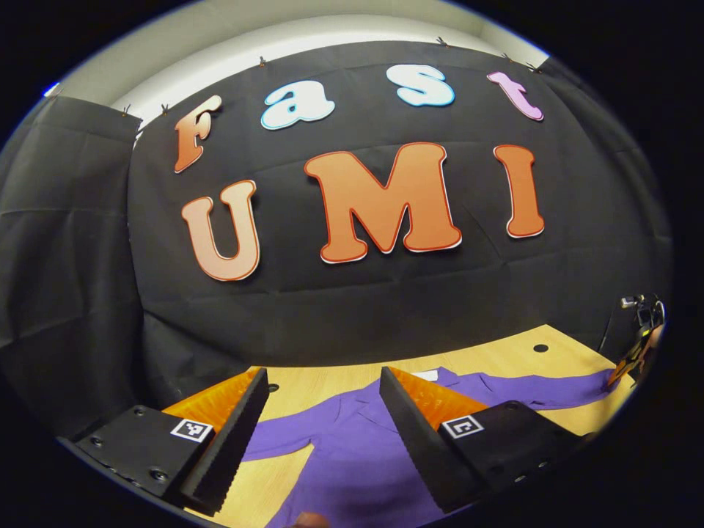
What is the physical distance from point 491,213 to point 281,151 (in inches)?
24.48

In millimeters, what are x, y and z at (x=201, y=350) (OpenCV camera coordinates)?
(-609, 405, 758)

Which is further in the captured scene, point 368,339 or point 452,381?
point 368,339

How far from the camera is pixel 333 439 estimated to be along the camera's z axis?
0.377 metres

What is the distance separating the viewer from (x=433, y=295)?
0.659 m

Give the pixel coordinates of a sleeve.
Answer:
(542, 385)

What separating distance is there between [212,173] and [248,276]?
41.4 cm

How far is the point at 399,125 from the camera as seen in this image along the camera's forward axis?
54.5cm

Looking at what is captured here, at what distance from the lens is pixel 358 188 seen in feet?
1.924

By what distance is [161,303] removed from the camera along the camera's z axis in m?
0.708

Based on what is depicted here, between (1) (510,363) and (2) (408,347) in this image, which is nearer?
(1) (510,363)

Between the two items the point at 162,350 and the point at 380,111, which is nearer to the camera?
the point at 380,111

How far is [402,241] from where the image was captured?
612 mm

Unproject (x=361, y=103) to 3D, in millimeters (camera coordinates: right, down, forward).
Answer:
(47, -543, 549)

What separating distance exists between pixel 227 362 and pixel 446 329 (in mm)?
843

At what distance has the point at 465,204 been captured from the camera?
0.568 meters

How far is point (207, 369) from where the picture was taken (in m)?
0.760

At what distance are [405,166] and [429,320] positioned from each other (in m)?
0.509
